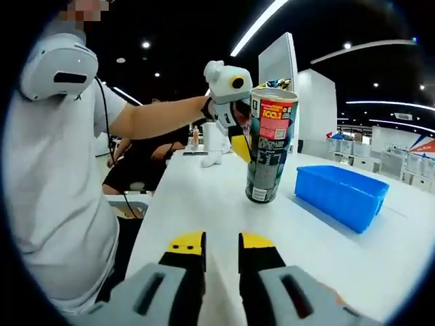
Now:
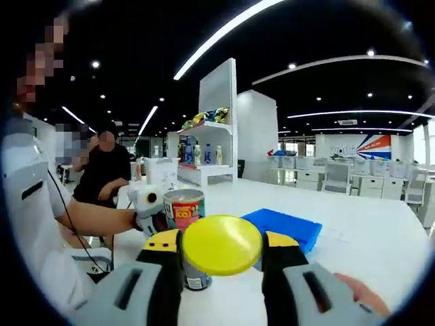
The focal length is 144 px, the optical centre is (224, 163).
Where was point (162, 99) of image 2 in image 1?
hidden
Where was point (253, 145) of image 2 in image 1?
[313, 125]
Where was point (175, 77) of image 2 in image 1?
[232, 53]
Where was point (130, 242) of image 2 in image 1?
[180, 183]
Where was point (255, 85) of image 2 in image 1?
[313, 64]
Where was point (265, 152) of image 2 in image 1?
[324, 134]
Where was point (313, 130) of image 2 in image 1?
[370, 120]
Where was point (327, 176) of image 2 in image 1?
[381, 168]
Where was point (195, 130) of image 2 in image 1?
hidden
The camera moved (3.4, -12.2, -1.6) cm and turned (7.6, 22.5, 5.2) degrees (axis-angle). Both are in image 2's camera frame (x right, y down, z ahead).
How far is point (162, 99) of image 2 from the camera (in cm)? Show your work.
Match in image 1: hidden, so can't triangulate
Depth by eye ≈ 349.2 cm
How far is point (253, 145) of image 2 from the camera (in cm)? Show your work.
Match in image 1: (313, 125)
Lens distortion: too large to triangulate
Depth by eye ≈ 297.5 cm
